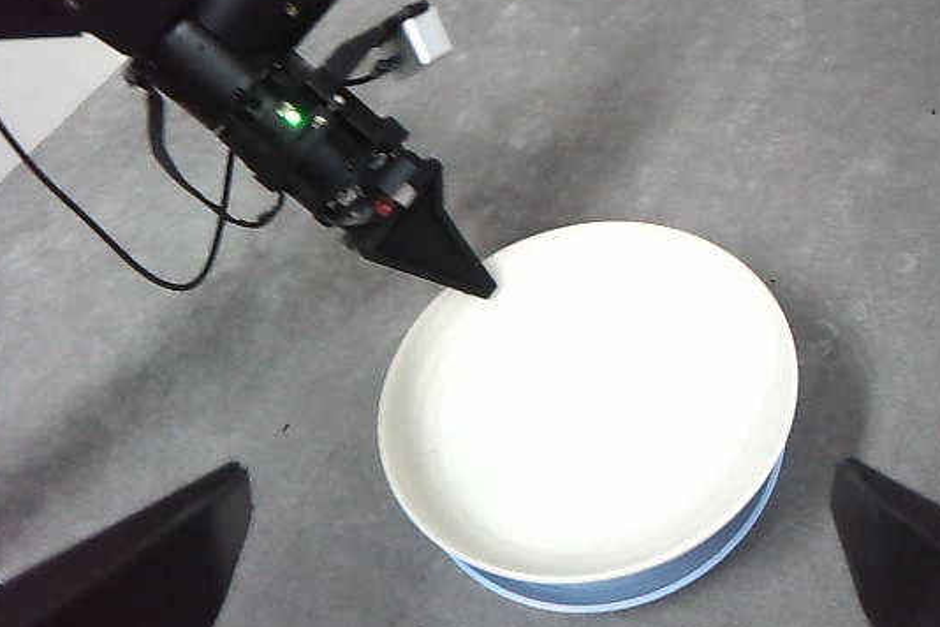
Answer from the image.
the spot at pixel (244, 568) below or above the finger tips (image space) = below
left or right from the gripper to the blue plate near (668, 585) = right
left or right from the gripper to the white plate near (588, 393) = right
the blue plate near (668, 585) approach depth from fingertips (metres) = 0.18
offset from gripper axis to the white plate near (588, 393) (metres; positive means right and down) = +0.03, +0.13
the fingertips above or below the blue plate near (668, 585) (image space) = above
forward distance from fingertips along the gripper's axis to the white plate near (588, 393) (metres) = 0.26
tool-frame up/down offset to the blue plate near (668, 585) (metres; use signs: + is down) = +0.17
